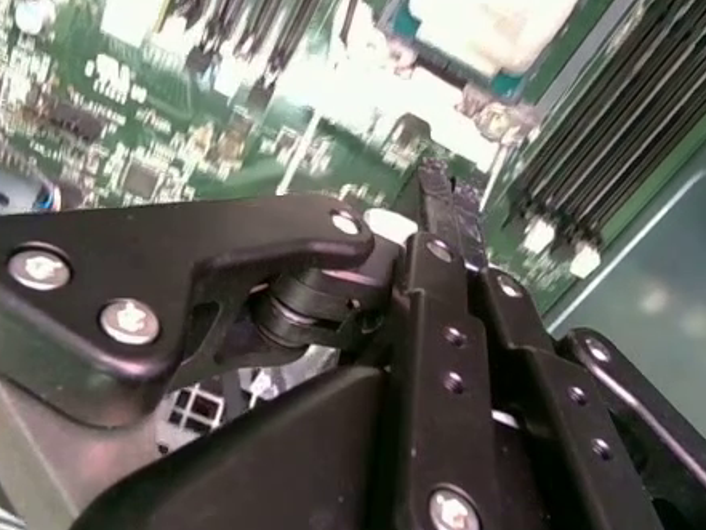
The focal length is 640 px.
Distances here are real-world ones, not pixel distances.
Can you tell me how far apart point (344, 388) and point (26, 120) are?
191mm

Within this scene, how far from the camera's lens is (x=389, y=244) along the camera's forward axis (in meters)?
0.13

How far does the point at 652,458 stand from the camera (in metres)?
0.10

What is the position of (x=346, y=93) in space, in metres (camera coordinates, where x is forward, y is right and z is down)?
(0.210, -0.002, -0.057)

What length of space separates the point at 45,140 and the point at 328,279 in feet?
0.55

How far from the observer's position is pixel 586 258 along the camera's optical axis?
21.9 cm

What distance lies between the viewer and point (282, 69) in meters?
0.20

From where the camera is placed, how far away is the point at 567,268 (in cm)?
24.3

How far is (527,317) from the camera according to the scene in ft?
0.38

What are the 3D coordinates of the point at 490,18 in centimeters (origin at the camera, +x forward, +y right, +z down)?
(18.5, 4.1, -7.3)

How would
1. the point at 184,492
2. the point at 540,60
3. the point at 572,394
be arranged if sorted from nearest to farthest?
the point at 184,492 → the point at 572,394 → the point at 540,60

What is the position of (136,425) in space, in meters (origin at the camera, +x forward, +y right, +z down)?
(0.074, -0.025, 0.018)

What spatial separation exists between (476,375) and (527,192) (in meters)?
0.14

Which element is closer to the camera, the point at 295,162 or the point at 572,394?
the point at 572,394

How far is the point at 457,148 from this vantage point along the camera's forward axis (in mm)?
217

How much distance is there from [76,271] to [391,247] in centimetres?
6.5

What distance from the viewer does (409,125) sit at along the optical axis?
215 mm

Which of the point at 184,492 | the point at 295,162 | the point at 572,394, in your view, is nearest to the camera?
the point at 184,492

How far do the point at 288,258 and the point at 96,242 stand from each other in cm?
3.0

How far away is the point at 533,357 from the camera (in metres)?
0.10

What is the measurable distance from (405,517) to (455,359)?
0.03 m

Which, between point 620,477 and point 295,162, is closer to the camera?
point 620,477
